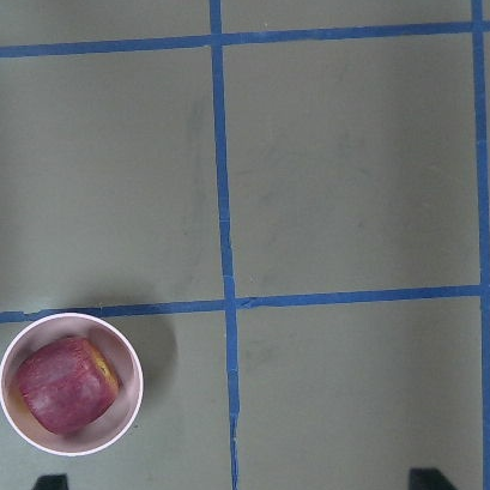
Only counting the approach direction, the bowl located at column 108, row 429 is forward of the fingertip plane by 31 centimetres.
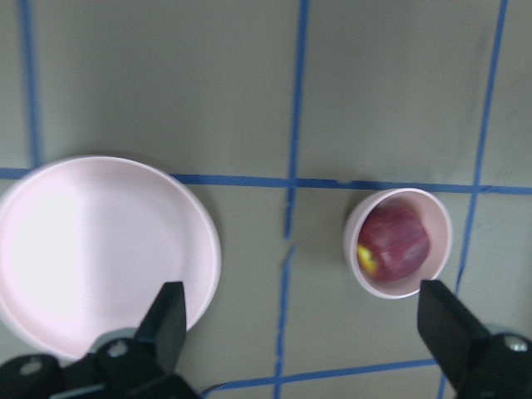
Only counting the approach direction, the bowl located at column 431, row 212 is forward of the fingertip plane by 27 centimetres.
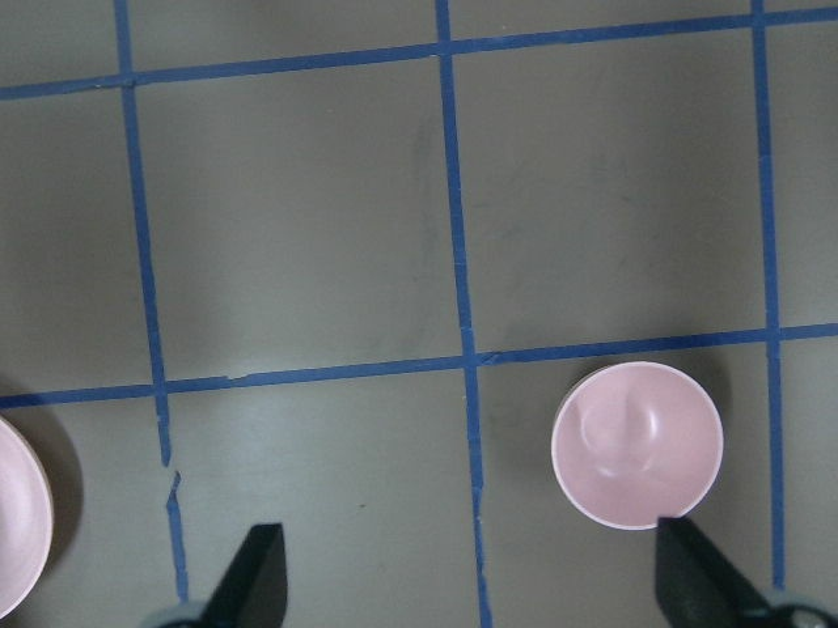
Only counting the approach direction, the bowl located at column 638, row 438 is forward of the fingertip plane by 31 centimetres.
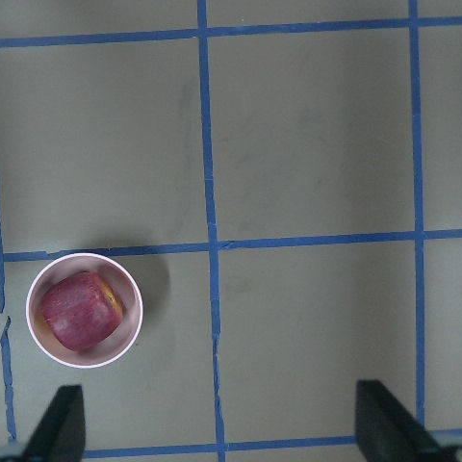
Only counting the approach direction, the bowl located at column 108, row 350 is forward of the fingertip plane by 31 centimetres.
